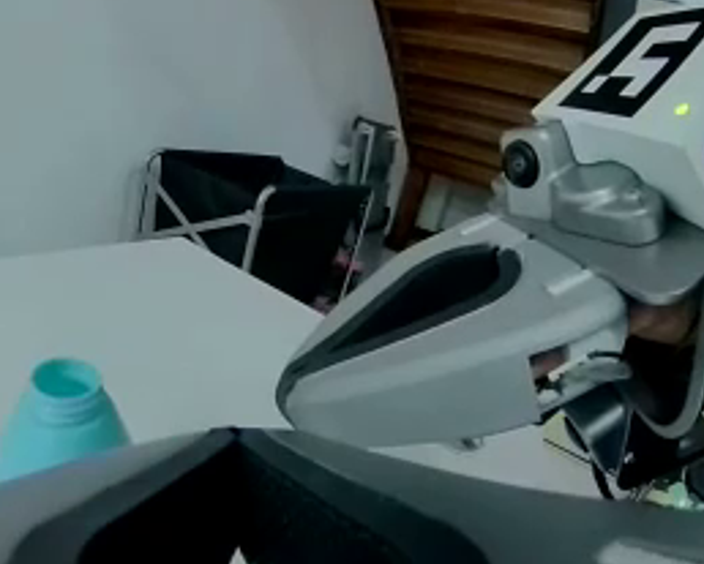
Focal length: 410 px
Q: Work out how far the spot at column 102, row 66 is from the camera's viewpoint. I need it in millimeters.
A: The spot at column 102, row 66 sits about 935 mm away.
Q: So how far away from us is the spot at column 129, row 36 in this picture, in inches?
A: The depth is 38.0 in.
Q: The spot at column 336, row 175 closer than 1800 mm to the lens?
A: no
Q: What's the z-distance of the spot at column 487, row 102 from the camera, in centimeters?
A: The camera is 262.6 cm from the spot at column 487, row 102.
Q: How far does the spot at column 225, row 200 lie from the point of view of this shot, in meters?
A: Roughly 1.109 m from the viewpoint.
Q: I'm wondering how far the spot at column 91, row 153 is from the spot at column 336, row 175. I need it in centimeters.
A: About 160.5 cm apart.
